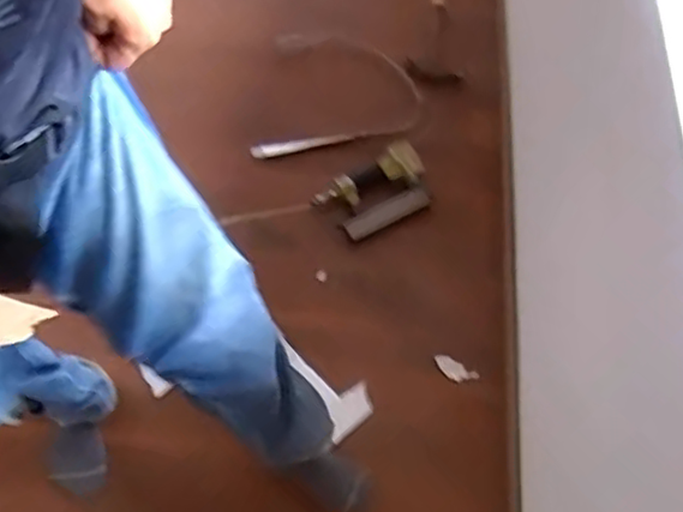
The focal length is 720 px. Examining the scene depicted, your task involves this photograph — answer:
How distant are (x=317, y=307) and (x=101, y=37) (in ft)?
3.54

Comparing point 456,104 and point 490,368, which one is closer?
point 490,368

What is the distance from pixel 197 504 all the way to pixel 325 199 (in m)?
0.71

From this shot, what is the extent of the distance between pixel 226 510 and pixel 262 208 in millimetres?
676

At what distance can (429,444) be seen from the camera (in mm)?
1459

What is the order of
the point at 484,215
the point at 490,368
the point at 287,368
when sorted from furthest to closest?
the point at 484,215 → the point at 490,368 → the point at 287,368

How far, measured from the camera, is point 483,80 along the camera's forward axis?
1.92m

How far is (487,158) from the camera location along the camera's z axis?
5.660ft

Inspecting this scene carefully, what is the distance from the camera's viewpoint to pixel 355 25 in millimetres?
2118

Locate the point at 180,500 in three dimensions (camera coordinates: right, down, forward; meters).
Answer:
(-0.311, 0.474, 1.416)

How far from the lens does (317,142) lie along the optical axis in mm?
1825

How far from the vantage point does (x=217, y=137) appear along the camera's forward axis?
182.8 cm

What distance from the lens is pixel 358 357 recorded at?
61.20 inches

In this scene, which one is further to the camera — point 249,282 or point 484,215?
point 484,215

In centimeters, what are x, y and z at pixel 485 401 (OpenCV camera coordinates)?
(28.5, 28.6, 142.2)

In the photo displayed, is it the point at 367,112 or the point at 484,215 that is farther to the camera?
the point at 367,112

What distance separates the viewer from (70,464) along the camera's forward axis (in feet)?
4.53

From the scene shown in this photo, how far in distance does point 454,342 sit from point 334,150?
60.0 centimetres

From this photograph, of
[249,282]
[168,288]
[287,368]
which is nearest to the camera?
[168,288]

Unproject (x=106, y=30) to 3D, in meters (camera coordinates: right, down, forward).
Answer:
(-0.183, -0.176, 0.566)

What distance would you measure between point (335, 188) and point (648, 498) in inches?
35.90

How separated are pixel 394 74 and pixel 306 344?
0.80 meters

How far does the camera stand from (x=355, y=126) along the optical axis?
1.86 m
